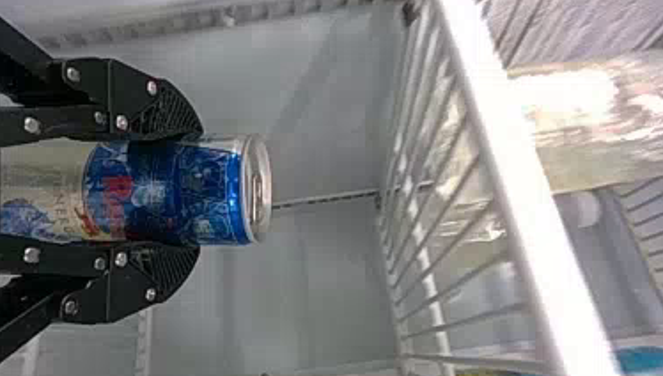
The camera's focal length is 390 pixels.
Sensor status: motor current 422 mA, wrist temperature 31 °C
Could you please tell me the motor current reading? The motor current is 422 mA.
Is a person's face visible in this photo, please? No, it isn't.
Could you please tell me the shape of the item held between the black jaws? Cylindrical
What's the depth of pixel (x=357, y=235) in this frame in centimeters? Just the number. 46.6
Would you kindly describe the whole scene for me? A black gripper on the left holds a mostly blue drinks can with red lettering and a silvery end. Behind it is a plain pale grey surface, with a white slatted barrier to the right. Beyond the barrier there is something shiny that looks like crinkled clear wrapping.
Is pixel (x=600, y=295) or the can at (x=206, y=190) the nearer one? can at (x=206, y=190)
distance from camera to pixel (x=591, y=373) in centimeters? Just the number. 9.2
